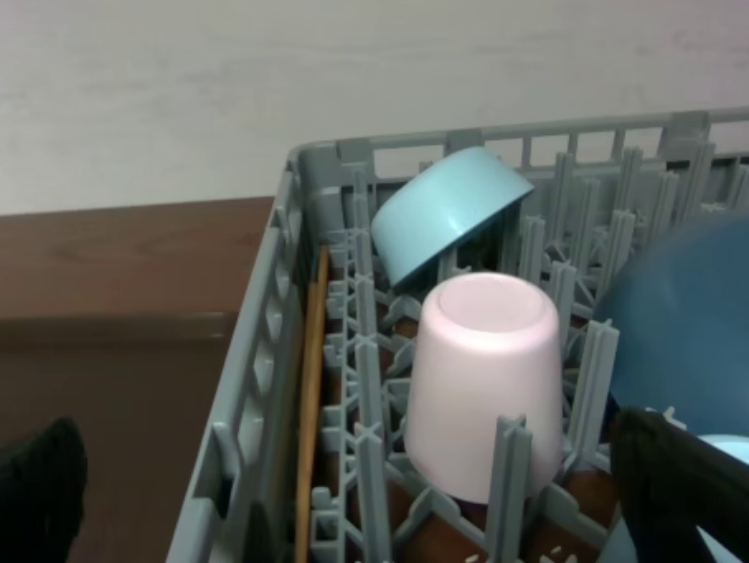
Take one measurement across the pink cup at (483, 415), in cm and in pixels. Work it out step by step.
Actual span ≈ 10.3 cm
Endpoints: (481, 504), (488, 273)
Span in the image = √((488 − 481)² + (504 − 273)²) = 231 px
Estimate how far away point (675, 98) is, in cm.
55.2
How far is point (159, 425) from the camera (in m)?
0.33
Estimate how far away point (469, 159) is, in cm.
34.4
